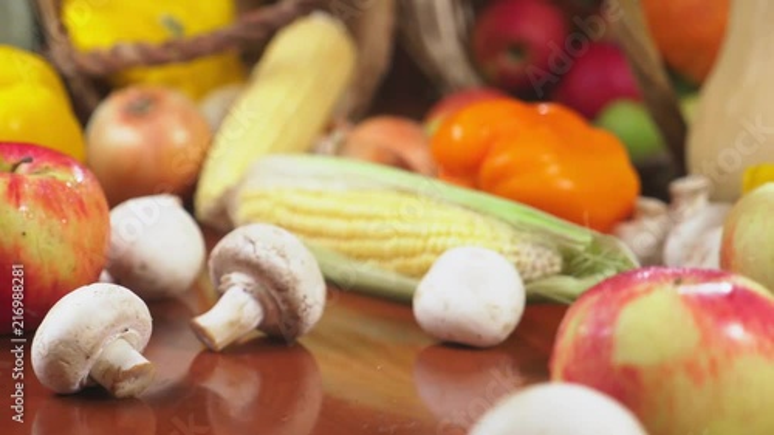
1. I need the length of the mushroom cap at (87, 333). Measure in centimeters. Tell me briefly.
Roughly 4.7 cm.
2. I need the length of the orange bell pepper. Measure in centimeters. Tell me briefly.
Roughly 10.2 cm.
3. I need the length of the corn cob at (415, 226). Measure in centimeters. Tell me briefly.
Roughly 18.2 cm.
